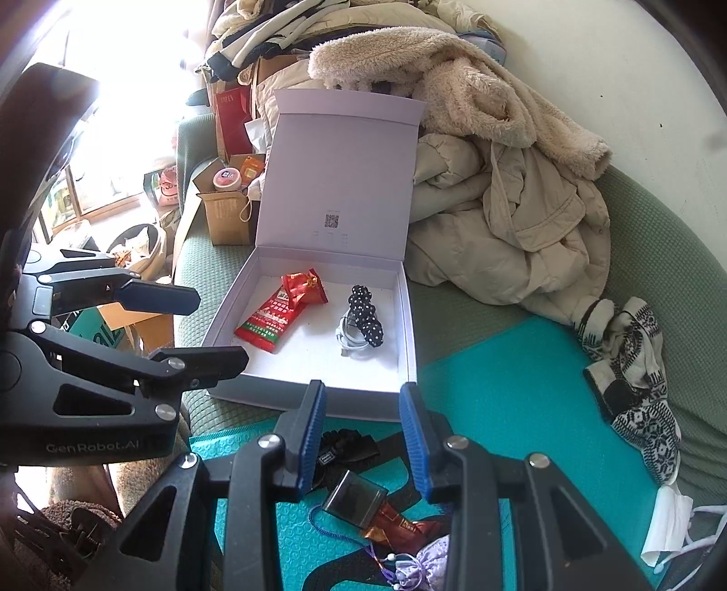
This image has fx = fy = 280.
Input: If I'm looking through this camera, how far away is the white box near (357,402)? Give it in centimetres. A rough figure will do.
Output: Approximately 26 centimetres
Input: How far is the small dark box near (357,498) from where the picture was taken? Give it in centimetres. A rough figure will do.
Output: Approximately 20 centimetres
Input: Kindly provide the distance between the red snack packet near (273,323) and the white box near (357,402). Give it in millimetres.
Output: Approximately 161 millimetres
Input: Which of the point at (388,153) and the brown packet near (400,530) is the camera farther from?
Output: The point at (388,153)
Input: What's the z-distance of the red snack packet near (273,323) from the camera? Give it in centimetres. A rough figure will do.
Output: Approximately 35 centimetres
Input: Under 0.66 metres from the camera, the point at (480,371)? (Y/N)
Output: Y
